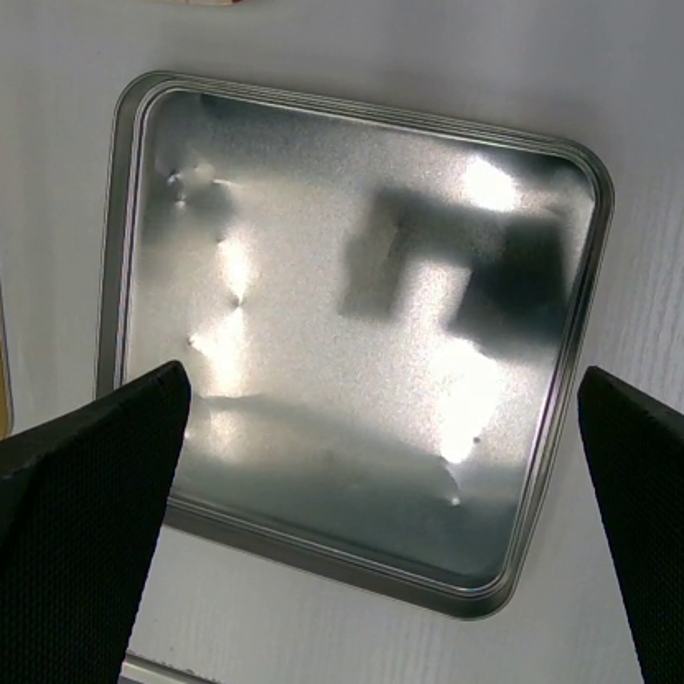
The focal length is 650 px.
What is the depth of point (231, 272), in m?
0.26
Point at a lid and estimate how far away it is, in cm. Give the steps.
Location: (360, 323)
Edges: (289, 565), (373, 106)
Span in the image = √((373 − 289)² + (565 − 106)²) = 467 px
Physical span ≈ 19.2 cm
Depth = focal length × physical span / span in the image = 650 × 19.2 / 467 = 26.7 cm
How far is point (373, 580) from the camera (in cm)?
26.9
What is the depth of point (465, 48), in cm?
22.1
